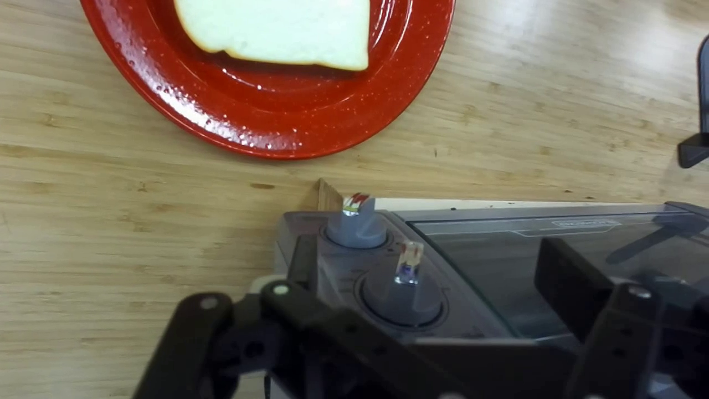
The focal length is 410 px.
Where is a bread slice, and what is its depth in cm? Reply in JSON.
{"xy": [303, 32], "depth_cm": 28.2}
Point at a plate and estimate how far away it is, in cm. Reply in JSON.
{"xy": [269, 110], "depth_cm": 29.8}
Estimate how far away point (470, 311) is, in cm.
17.8
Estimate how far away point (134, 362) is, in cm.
33.2
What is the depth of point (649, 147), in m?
0.456
